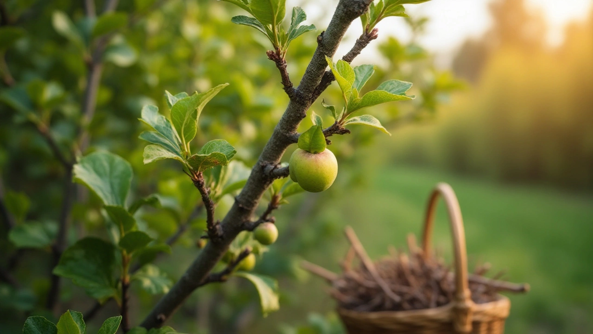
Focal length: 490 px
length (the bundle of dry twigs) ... 15 inches
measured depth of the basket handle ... 29 inches
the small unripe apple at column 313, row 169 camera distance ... 17 inches
